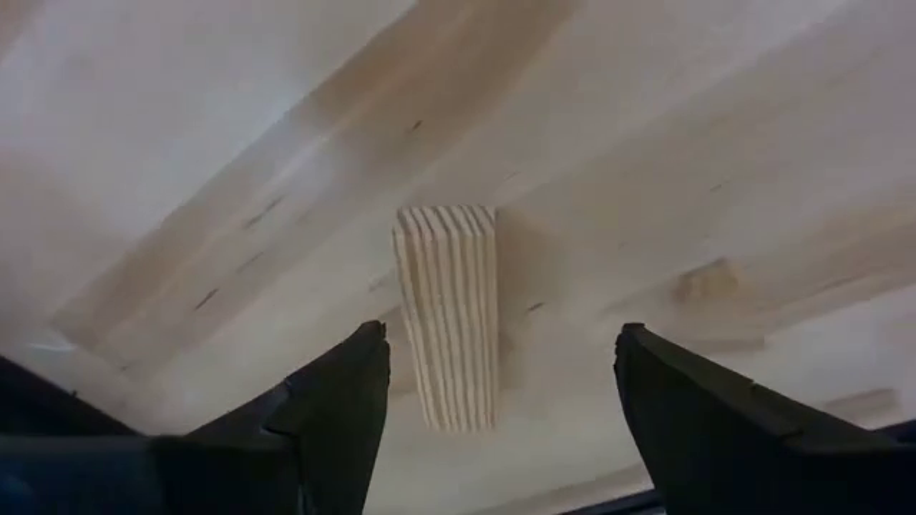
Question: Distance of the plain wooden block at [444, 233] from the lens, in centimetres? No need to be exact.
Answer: Somewhere near 10 cm.

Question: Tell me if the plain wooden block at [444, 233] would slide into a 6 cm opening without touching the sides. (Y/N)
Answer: Y

